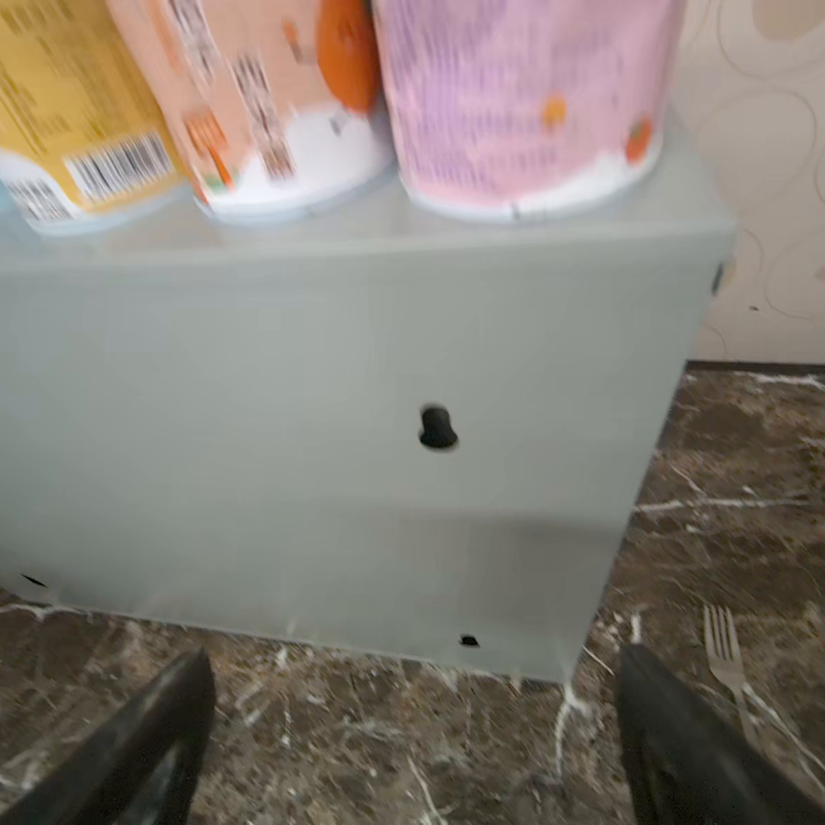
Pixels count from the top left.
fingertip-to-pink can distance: 11.3 cm
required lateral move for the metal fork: right
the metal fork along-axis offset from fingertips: 16.8 cm
